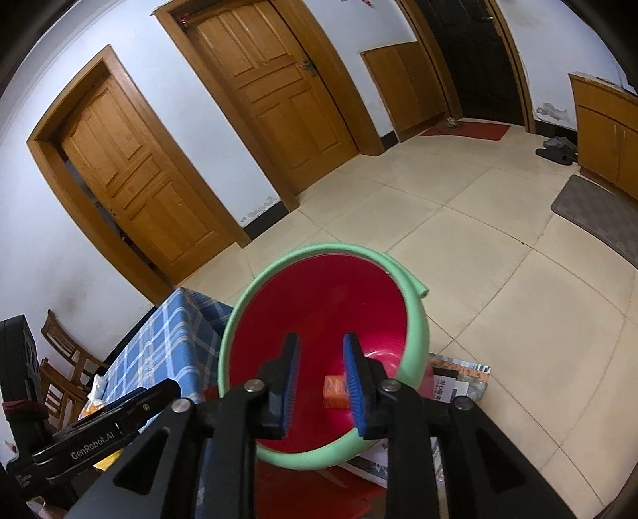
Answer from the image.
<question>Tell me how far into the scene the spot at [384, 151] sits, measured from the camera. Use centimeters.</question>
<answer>Around 184.9 cm.</answer>
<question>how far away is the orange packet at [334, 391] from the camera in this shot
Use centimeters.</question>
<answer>About 38.0 cm.</answer>
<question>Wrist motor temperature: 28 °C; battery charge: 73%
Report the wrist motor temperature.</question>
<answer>28 °C</answer>
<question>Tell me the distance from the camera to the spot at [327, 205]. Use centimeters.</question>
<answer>Somewhere near 160.0 cm.</answer>
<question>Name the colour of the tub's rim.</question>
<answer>Light green</answer>
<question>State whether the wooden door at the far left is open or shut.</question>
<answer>Slightly open</answer>
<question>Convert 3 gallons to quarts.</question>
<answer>12 quarts</answer>
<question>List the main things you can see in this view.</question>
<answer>There is a tub with an orange item inside, a checked cloth, wooden chairs, doors, a cabinet, floor mats and a pair of shoes.</answer>
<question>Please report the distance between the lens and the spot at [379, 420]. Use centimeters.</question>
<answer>Close to 6.9 cm.</answer>
